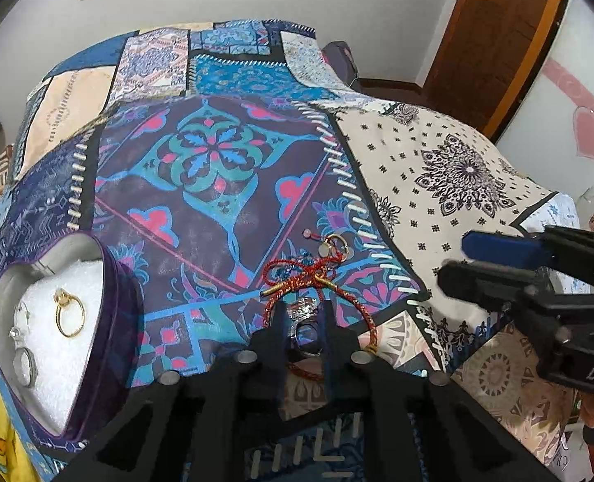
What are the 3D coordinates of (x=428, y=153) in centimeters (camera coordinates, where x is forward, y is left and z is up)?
(21.7, -13.1, 8.8)

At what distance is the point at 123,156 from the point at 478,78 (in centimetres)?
195.4

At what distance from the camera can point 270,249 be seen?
14.7 centimetres

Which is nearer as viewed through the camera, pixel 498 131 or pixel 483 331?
pixel 483 331

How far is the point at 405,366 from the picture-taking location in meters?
0.113

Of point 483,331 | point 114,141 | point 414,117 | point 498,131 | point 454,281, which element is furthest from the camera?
point 498,131

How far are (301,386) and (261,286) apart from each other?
0.057 m

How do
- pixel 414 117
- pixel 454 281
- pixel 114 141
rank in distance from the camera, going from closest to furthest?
1. pixel 454 281
2. pixel 114 141
3. pixel 414 117

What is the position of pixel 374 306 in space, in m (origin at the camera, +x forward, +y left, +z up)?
(0.137, -0.044, -0.038)

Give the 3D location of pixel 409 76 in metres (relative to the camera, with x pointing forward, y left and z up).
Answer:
(1.610, -0.915, 1.369)

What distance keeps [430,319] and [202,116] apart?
219mm

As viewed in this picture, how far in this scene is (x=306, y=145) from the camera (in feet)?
0.595

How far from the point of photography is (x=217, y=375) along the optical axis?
6.8 cm

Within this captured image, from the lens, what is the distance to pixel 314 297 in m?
0.136

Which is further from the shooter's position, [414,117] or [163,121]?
[414,117]

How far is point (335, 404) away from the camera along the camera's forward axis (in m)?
0.065

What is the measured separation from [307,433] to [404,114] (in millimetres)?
311

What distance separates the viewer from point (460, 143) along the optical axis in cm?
20.3

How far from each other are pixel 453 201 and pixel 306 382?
0.577 ft

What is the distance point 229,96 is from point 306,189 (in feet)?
0.441

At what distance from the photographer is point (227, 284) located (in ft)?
0.432

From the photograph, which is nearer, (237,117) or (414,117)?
(237,117)

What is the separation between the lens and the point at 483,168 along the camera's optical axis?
0.188 meters
